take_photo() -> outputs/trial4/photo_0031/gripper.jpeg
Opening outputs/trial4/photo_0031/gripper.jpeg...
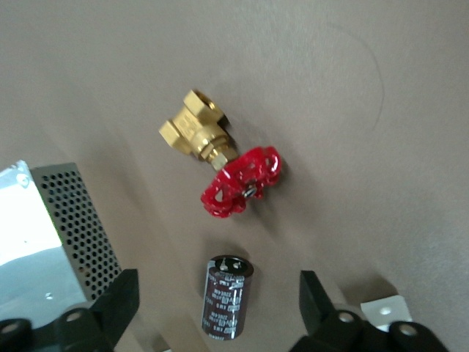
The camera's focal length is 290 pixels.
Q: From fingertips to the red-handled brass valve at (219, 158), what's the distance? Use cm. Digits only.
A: 7.4
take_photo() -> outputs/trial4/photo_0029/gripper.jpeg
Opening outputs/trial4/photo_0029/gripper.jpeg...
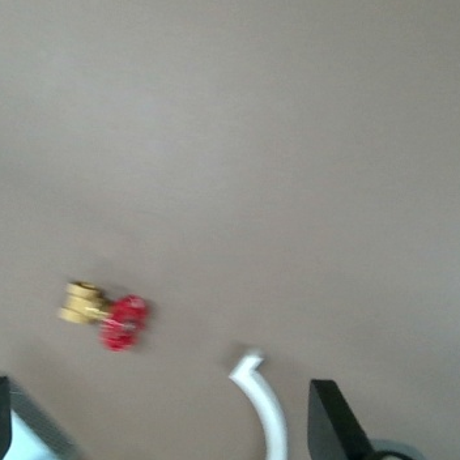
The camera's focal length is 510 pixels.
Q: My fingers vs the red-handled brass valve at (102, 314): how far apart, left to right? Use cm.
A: 7.0 left
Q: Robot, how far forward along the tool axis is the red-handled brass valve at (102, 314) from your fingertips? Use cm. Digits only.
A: 28.9
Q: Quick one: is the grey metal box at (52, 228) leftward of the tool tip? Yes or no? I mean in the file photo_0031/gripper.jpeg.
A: yes
